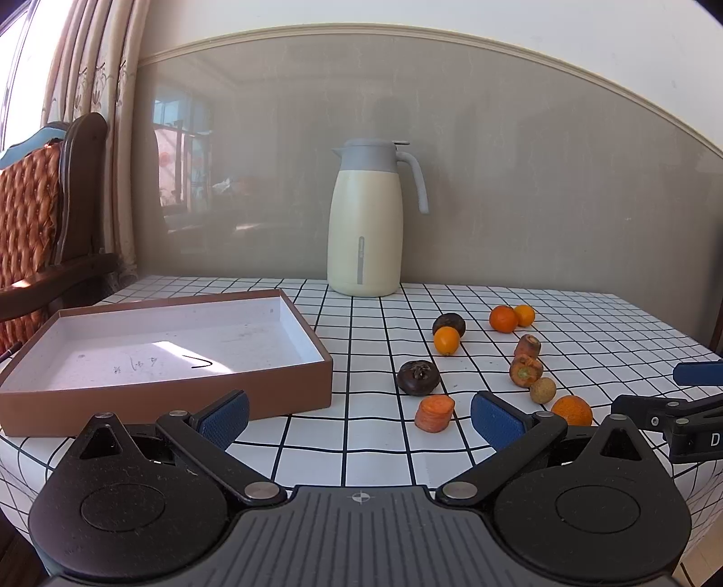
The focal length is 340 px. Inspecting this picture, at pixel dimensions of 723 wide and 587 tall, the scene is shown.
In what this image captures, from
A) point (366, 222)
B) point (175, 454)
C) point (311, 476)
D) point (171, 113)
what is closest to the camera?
point (175, 454)

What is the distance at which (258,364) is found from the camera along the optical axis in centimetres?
34.5

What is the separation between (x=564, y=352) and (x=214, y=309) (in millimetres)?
474

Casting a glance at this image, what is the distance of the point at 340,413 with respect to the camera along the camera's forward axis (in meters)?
0.280

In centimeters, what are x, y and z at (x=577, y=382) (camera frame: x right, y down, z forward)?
(24.8, 8.0, 32.5)

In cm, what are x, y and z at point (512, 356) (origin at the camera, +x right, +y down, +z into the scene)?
(19.0, 5.5, 39.3)

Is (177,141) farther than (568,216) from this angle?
No

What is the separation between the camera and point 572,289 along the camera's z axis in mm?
715

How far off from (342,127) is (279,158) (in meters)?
0.144

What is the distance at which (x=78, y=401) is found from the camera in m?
0.188

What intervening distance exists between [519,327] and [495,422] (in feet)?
1.371

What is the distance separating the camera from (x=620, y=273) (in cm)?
69.8

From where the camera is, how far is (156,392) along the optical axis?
218mm

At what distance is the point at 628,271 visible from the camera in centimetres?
69.5

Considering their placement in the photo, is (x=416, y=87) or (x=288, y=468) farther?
(x=416, y=87)

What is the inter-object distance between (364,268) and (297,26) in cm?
56.9

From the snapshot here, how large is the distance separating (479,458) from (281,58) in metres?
0.776

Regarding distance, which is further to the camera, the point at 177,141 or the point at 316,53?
the point at 177,141

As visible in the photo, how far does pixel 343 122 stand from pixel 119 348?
1.875 ft

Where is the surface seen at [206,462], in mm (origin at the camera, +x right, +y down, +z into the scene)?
(-36, 35, 68)

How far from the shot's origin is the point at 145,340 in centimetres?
36.8

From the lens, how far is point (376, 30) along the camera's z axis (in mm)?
533

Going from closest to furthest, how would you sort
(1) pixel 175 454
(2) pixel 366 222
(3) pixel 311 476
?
(1) pixel 175 454 → (3) pixel 311 476 → (2) pixel 366 222
